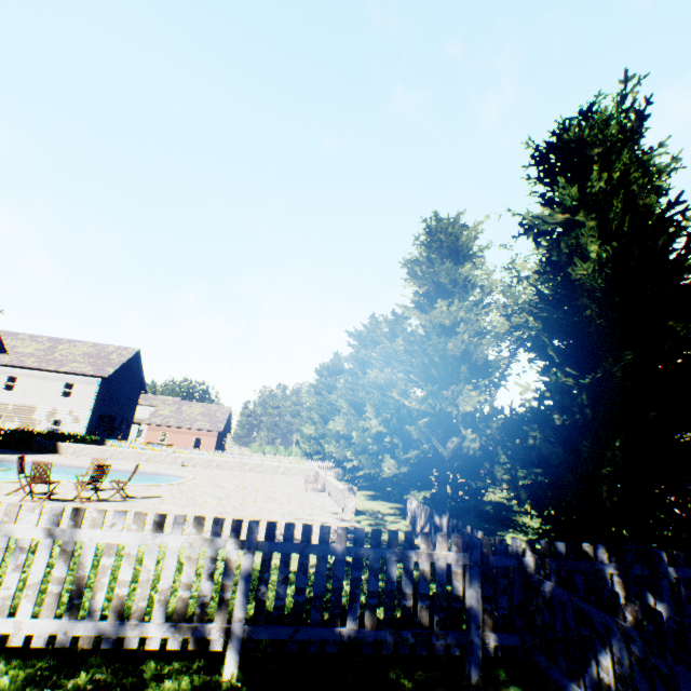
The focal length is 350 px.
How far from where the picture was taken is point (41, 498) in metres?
10.1

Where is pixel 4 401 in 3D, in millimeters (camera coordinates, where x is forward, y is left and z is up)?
(32406, 31951, -5215)

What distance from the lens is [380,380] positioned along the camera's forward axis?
19188 mm

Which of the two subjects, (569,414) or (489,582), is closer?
(489,582)

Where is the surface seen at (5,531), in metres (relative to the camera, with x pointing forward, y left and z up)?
(3.49, 3.43, -1.88)

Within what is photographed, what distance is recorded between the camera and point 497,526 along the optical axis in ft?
46.3

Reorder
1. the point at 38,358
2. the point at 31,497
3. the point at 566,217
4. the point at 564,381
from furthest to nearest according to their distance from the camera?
the point at 38,358
the point at 31,497
the point at 566,217
the point at 564,381

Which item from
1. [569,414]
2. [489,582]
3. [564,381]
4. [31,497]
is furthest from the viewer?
[31,497]

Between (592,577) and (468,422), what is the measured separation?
8.16 metres

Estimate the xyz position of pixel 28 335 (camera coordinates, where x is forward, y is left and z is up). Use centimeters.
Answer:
(3869, 3548, 115)

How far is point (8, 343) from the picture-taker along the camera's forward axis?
36312 mm

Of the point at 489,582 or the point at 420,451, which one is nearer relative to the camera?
the point at 489,582

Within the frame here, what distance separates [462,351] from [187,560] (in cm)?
1215

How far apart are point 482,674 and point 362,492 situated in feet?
58.4

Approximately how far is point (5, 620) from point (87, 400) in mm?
37445

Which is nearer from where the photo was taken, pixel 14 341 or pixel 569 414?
pixel 569 414

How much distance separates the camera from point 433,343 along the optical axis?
13500 mm

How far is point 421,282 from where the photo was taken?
1520cm

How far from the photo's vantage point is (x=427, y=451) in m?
12.5

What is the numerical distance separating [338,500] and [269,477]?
10.6 meters

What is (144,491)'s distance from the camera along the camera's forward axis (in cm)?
1328

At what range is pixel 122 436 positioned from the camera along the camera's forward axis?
4056cm

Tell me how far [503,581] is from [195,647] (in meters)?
3.55
